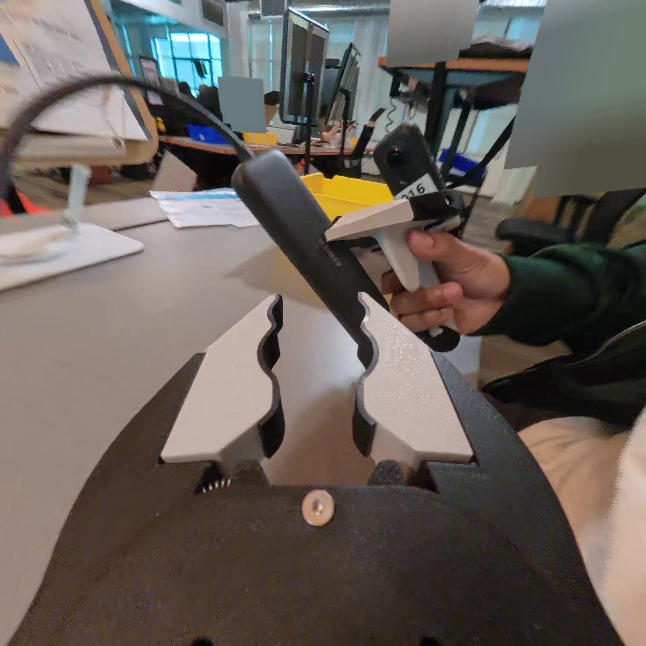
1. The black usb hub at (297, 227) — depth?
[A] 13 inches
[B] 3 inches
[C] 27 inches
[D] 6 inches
D
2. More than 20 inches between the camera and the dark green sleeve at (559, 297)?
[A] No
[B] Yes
A
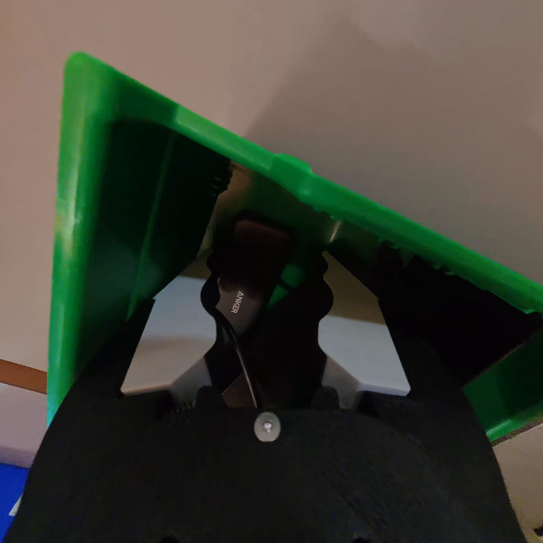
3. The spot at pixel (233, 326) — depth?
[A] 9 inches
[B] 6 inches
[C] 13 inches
B
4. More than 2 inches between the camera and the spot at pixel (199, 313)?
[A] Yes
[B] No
A
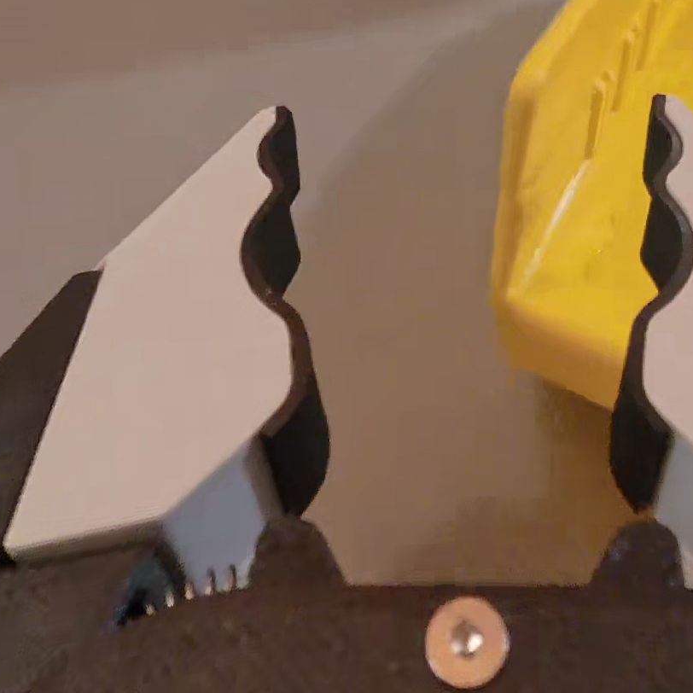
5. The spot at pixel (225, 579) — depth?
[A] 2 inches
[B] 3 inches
B
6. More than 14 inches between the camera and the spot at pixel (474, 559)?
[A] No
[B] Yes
A
